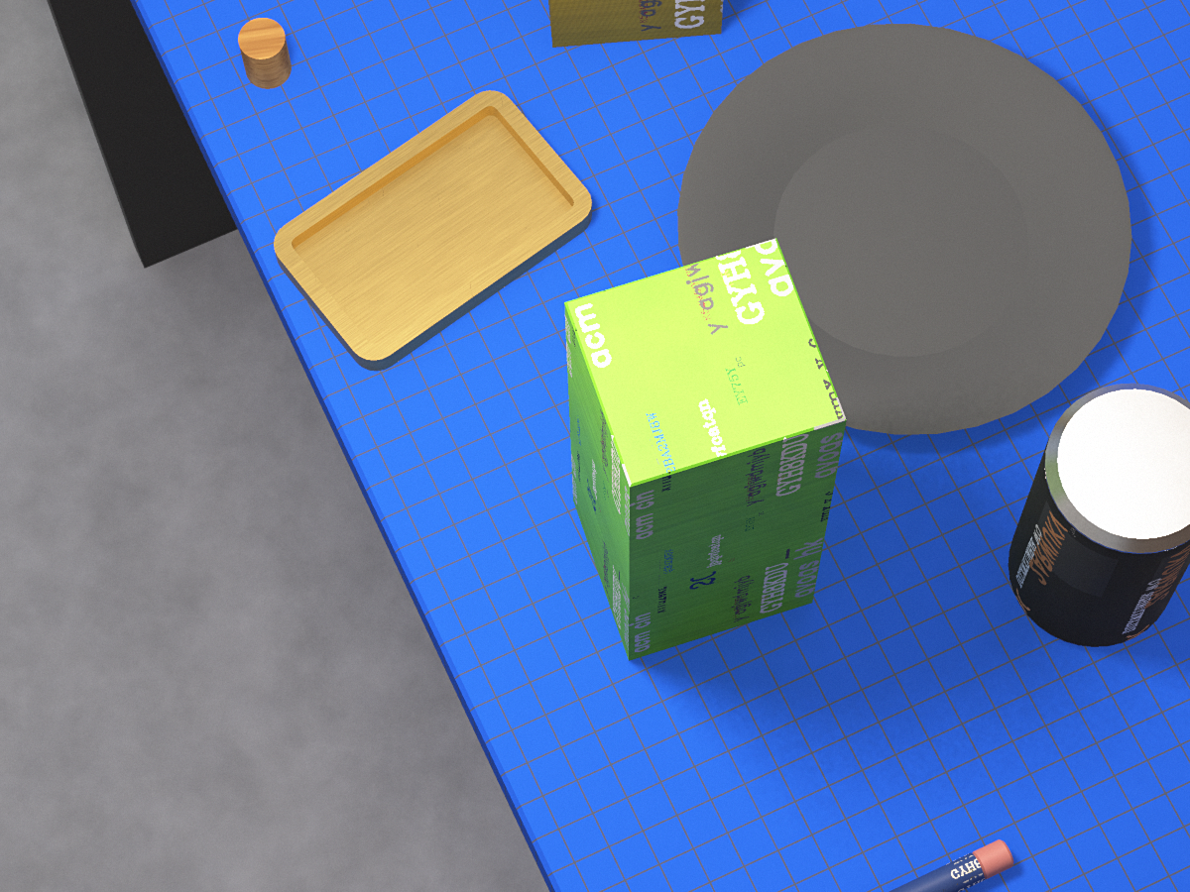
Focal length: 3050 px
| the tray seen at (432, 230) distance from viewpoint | 1.27 m. |
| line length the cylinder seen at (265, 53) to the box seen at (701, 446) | 0.35 m. |
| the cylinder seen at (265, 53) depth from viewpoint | 1.28 m. |
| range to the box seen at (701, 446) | 1.02 m. |
